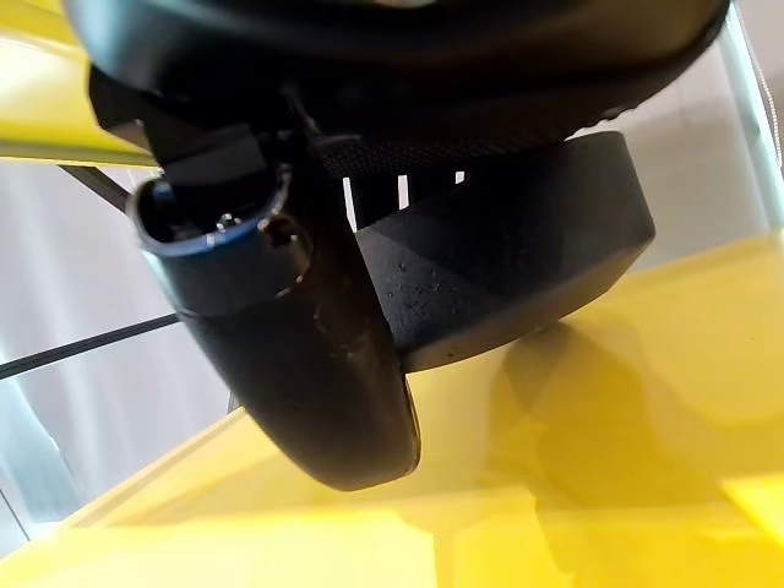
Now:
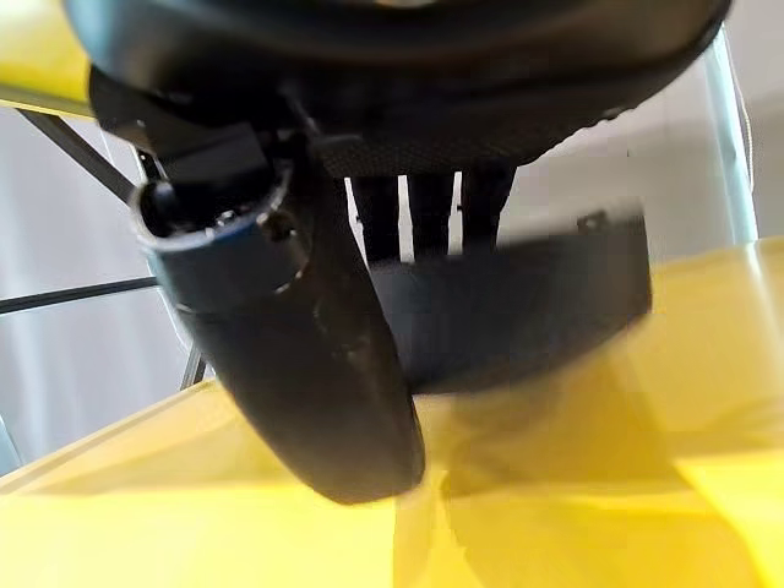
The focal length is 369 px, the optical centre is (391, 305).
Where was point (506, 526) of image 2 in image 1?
[594, 570]
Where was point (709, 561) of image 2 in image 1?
out of view
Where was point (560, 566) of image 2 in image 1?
out of view
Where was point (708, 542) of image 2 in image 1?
out of view
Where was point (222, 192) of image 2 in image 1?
on the gripper
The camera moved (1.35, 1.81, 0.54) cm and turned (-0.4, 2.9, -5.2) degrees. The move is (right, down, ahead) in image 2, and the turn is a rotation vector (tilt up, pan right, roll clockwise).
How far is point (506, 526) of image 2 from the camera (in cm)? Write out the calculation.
In image 1: (594, 570)
Lens distortion: small
With the camera's turn undone = (594, 570) rotated by (0.4, -2.9, 5.2) degrees = (546, 576)
Parallax in y = 576 - 526 = 50 px
Pixels from centre = 576 - 305 = 271 px
Depth = (focal length * move down - pixels from centre * move ahead) / parallax = (369 * 1.81 - 271 * 0.54) / 50 = (667.89 - 146.34) / 50 = 521.55 / 50 = 10.4 cm
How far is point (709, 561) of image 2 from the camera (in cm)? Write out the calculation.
In image 1: out of view, so can't triangulate
Depth: about 8.0 cm
